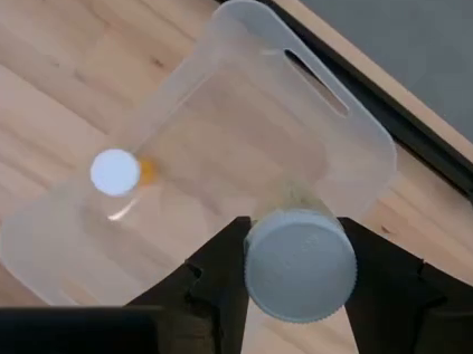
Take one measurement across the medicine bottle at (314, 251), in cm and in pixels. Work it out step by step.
Real size ≈ 2.5 cm
Edges: (246, 251), (353, 251)
Size in pixels = 353 − 246 = 107 px
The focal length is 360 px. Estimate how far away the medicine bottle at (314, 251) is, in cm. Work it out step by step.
Distance = focal length × real size / size in pixels = 360 × 2.5 / 107 = 8.4 cm
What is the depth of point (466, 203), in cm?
31.7
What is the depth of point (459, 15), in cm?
119.8
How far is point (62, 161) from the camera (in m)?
0.264
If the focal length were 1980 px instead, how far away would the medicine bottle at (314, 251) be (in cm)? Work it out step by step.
Distance = focal length × real size / size in pixels = 1980 × 2.5 / 107 = 46.3 cm
